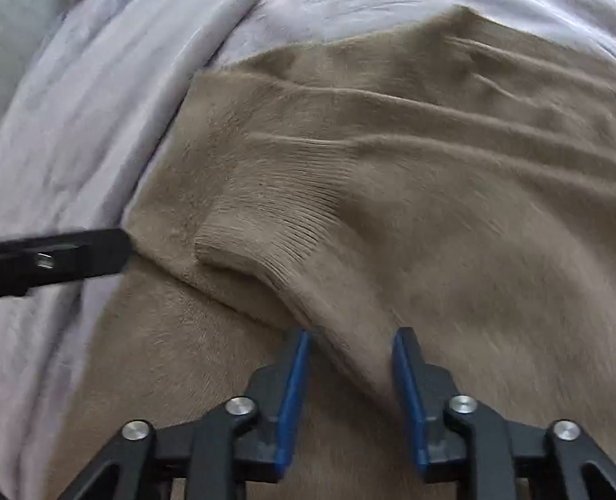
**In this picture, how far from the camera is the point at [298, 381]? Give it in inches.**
3.6

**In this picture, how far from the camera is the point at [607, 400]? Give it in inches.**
3.4

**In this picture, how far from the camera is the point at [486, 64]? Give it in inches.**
6.0

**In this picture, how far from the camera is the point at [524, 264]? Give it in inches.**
4.5

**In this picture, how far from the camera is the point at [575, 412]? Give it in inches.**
3.5

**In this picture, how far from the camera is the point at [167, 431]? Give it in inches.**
2.9

